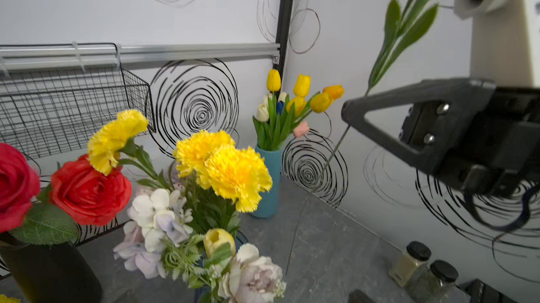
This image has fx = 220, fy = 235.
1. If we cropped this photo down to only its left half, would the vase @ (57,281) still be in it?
yes
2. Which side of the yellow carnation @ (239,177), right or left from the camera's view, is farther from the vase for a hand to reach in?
right
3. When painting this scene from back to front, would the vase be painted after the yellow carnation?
no
